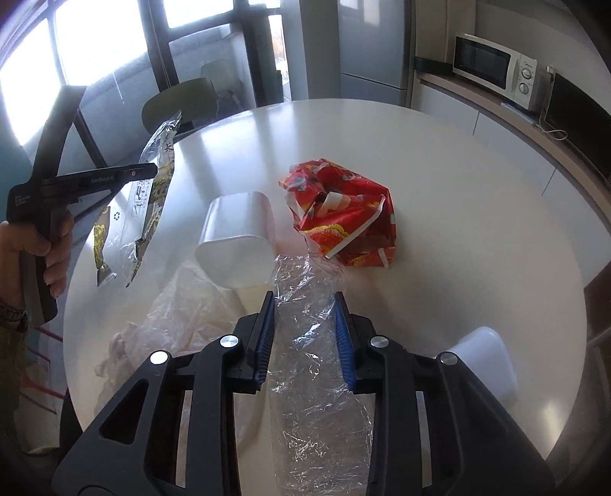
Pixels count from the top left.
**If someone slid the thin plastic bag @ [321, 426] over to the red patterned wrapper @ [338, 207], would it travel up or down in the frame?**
Up.

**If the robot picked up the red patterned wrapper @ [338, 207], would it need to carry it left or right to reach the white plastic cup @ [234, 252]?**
Left.

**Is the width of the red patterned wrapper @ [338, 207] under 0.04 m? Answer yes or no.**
No.

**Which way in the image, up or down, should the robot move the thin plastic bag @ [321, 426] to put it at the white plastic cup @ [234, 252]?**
Up.

